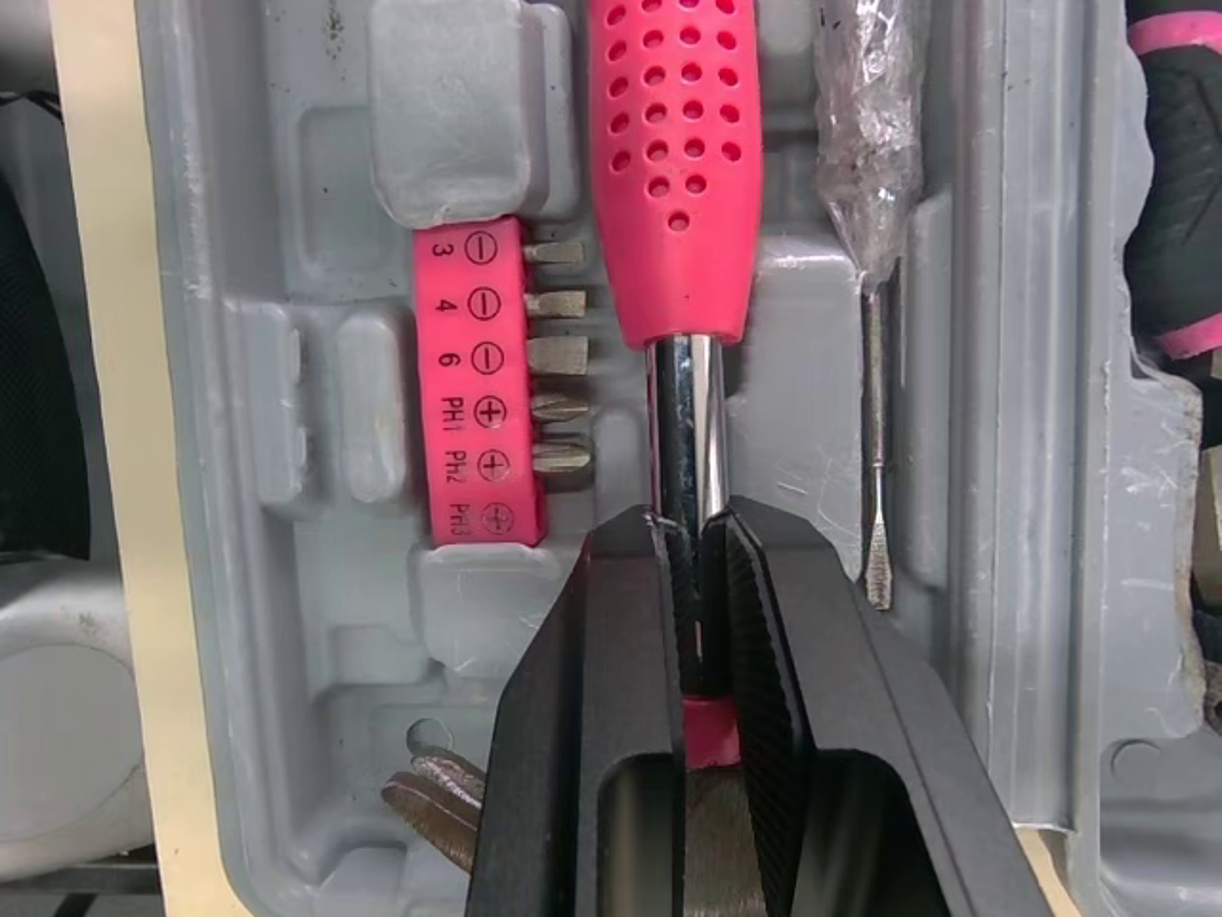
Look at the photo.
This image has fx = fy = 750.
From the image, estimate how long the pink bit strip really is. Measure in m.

0.047

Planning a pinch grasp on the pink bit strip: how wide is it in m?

0.017

